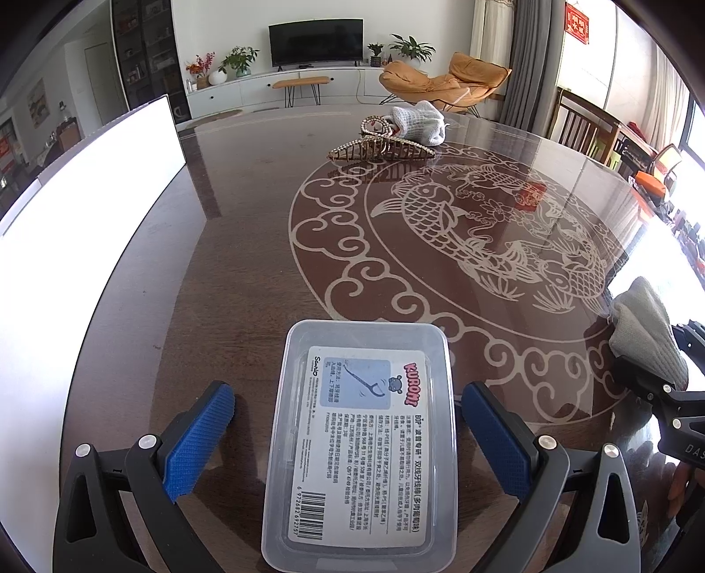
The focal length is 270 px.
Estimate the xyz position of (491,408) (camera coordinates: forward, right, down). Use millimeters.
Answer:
(80, 50, 42)

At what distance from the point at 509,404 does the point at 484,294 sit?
6.6cm

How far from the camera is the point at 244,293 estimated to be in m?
0.145

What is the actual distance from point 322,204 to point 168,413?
17.3cm

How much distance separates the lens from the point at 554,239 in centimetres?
18.8

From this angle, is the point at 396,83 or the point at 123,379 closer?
the point at 123,379

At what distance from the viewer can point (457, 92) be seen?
1.219 meters

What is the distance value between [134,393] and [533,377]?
0.215 m

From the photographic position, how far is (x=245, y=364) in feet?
0.390

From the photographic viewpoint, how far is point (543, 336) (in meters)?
0.129

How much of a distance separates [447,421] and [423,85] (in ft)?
6.262

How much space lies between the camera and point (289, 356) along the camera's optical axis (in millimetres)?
88

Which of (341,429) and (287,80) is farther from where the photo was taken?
(287,80)

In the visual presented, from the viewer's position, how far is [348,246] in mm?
169

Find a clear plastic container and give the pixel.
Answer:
[359,446]

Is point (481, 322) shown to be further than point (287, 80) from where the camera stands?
No

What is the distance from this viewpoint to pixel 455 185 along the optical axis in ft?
0.741

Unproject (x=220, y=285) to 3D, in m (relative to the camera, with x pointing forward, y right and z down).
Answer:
(0.149, -0.079, -0.002)

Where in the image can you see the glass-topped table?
[247, 247]
